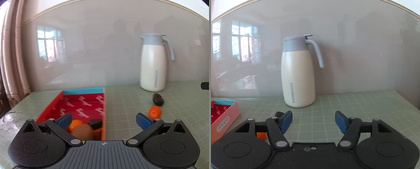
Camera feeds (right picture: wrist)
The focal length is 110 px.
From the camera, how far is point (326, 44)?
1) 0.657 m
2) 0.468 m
2

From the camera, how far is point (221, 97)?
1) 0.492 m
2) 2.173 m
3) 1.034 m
1

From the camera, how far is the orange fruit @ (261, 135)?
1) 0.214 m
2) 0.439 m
1

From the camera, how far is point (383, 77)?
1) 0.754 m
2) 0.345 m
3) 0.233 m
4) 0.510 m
4

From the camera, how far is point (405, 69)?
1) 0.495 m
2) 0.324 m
1

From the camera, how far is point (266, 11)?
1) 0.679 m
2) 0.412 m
2

